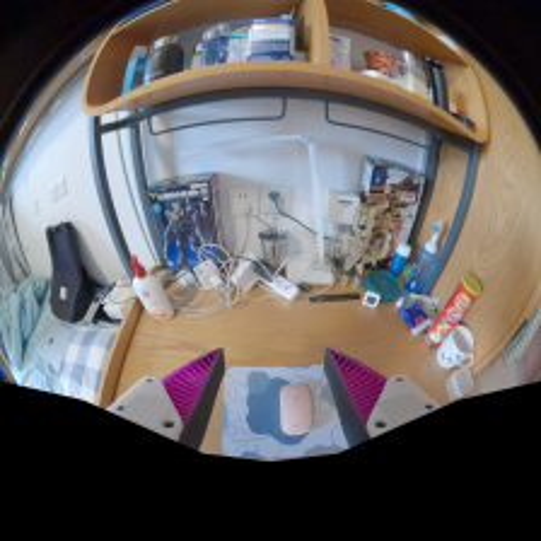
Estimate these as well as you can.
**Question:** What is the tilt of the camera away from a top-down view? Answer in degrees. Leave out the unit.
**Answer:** 49

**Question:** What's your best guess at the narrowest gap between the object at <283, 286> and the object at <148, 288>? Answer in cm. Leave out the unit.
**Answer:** 27.0

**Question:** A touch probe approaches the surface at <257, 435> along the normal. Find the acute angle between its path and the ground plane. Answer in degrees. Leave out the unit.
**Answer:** 89

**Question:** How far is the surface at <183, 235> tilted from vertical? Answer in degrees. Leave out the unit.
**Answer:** 1

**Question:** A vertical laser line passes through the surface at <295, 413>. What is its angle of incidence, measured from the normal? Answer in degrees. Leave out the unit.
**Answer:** 9

